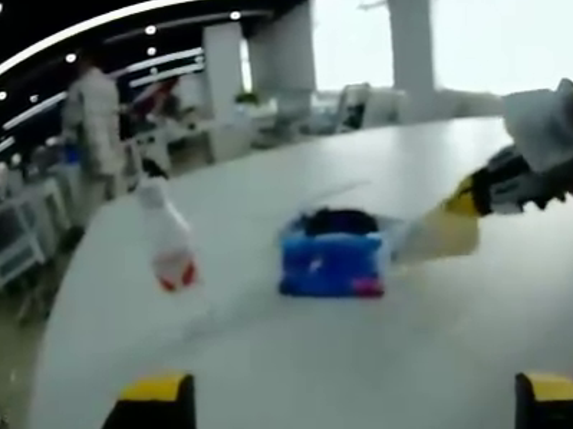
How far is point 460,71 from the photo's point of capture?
7.327ft

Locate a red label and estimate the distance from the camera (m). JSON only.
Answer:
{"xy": [185, 274], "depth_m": 0.302}

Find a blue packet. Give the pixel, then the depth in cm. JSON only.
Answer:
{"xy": [332, 266], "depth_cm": 36.2}

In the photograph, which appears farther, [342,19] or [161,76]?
[161,76]

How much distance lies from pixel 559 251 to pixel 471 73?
8.309ft

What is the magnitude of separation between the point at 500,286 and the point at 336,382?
233 mm

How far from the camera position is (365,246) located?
0.358 meters

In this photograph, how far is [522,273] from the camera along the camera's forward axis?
0.994 ft

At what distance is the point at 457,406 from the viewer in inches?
7.09

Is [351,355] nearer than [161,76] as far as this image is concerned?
Yes

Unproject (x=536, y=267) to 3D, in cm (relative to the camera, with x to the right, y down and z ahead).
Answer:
(33.2, 6.4, 30.5)

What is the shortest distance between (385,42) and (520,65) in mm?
1702

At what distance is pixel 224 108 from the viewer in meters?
5.421

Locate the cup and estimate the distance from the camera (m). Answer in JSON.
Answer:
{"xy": [437, 234], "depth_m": 0.297}

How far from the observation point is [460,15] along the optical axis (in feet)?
6.518

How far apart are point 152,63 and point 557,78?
20.396ft

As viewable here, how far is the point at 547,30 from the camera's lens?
4.307ft

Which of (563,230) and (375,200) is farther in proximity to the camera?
(375,200)

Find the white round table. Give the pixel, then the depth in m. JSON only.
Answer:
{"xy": [310, 386], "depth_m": 0.238}

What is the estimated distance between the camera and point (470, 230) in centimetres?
28.2

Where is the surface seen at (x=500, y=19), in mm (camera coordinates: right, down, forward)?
(1585, -1697, 1653)
